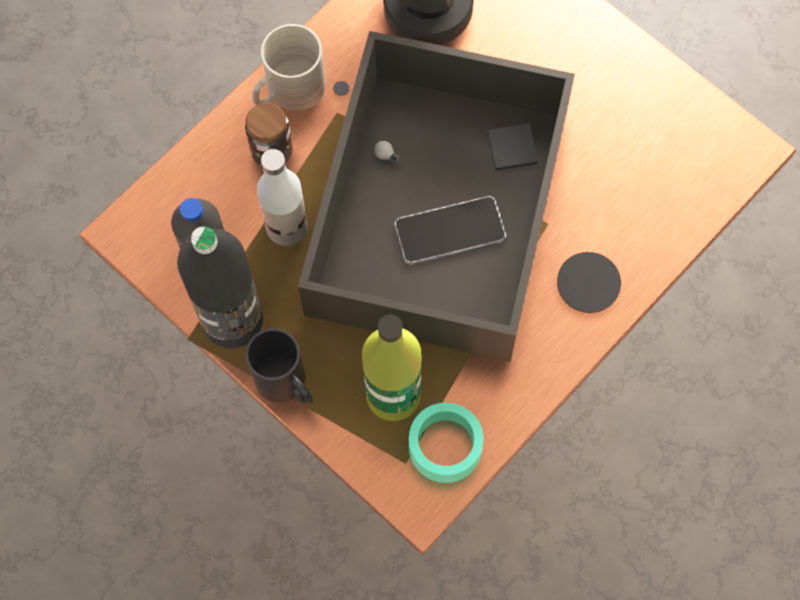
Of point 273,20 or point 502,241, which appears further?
point 273,20

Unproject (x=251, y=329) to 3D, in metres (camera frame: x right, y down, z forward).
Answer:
(-0.206, 0.041, 2.113)

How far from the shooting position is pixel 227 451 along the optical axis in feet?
9.078

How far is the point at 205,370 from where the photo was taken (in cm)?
281.8

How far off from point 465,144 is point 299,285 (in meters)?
0.369

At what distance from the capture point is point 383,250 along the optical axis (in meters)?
2.191

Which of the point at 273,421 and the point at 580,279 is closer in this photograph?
the point at 580,279

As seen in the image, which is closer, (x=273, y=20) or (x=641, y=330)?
(x=641, y=330)

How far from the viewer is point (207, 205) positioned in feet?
6.861

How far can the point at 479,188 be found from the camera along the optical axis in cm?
222.2

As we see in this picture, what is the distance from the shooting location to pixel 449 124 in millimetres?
2257

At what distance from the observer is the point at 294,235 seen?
2170 millimetres

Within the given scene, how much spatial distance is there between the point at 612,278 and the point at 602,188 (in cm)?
14.2

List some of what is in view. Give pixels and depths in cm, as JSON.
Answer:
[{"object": "mug", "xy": [277, 361], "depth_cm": 213.6}, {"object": "tile", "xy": [512, 146], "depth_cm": 223.4}]

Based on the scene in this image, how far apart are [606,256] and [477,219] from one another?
0.193 m

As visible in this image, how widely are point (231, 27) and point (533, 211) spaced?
42.68 inches

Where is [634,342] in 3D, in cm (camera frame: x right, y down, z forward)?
(43.5, 7.9, 282.9)

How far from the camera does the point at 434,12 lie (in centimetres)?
221.1
